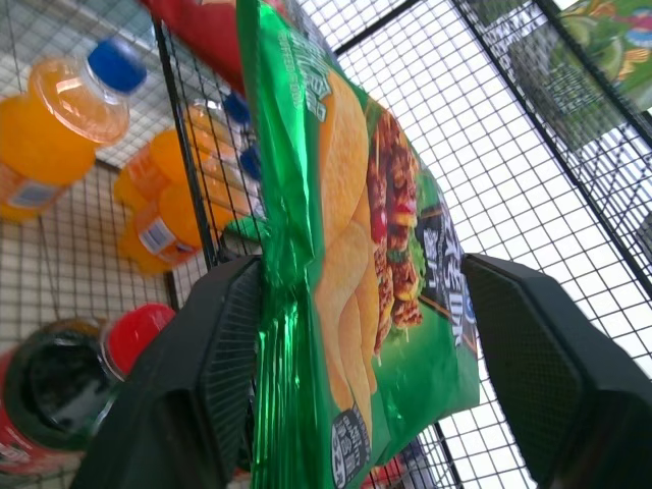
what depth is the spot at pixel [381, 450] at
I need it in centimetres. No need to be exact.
11cm, roughly.
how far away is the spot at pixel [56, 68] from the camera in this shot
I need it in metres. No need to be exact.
0.24m from the camera.
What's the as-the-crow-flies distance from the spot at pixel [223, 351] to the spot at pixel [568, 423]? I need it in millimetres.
Close to 58mm.
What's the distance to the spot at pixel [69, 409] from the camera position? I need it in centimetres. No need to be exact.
I'd say 17cm.
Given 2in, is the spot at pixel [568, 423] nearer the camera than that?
No
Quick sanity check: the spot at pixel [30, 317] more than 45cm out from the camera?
No
